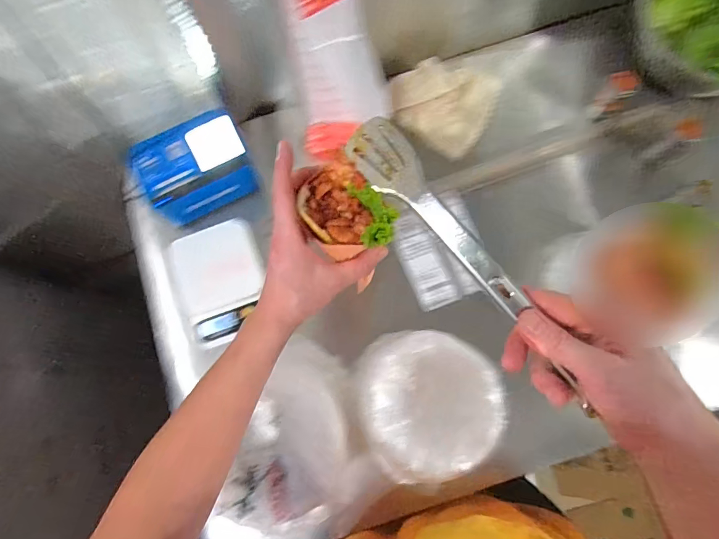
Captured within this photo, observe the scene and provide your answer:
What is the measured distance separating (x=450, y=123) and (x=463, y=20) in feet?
0.54

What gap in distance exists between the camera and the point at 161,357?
2.244ft

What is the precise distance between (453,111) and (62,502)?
856 millimetres

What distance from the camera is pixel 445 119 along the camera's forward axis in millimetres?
715

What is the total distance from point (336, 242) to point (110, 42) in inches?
16.92

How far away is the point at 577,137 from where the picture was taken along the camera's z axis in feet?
2.51

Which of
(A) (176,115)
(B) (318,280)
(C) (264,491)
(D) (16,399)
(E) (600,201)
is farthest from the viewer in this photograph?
(E) (600,201)

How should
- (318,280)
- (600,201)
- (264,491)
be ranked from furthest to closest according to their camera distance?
(600,201) → (264,491) → (318,280)

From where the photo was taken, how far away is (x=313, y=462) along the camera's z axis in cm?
49.5

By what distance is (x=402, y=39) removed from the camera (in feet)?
2.36

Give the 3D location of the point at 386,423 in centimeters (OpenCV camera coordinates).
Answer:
(3.3, 19.8, 52.8)

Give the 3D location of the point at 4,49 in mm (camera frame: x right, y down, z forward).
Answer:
(-413, -256, 459)

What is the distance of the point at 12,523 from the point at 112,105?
1.926 ft

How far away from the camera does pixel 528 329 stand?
305mm

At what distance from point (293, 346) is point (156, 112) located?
1.439 ft

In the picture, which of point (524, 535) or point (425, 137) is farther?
point (425, 137)

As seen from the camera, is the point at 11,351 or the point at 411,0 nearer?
the point at 11,351

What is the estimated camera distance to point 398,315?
2.413 feet

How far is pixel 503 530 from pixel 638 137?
65.5 cm

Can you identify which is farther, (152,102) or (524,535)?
(152,102)

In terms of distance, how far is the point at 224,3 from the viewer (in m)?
0.51

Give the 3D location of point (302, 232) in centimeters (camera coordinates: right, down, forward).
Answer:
(-5.4, -3.4, 38.1)

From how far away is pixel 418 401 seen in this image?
53.1 cm
